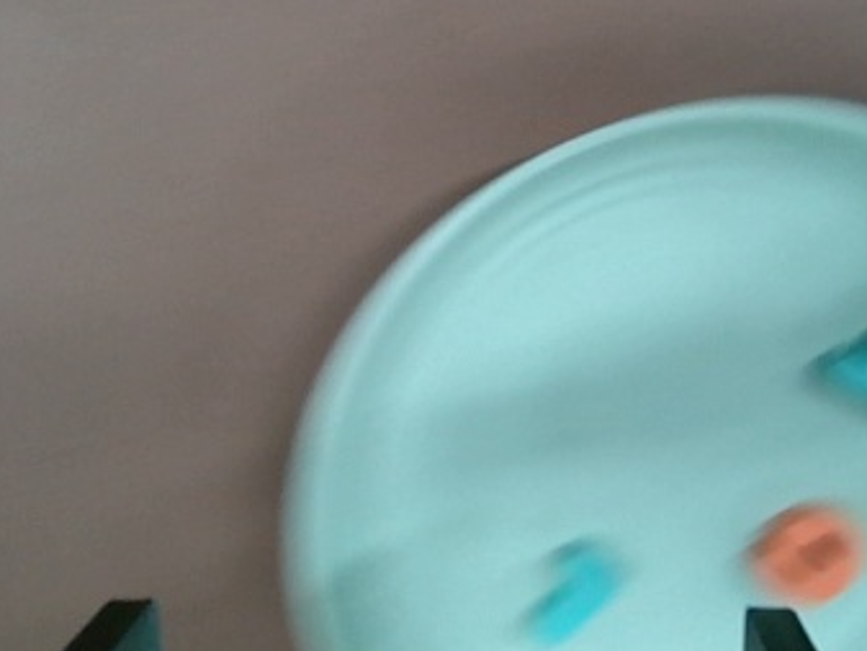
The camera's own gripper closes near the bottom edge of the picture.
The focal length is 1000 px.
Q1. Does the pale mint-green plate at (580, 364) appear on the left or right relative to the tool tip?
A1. Right

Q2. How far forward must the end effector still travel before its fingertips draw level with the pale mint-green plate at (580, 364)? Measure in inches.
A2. Approximately 3.2 inches

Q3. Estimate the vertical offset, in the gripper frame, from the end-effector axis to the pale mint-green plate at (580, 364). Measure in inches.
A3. Up 1.1 inches

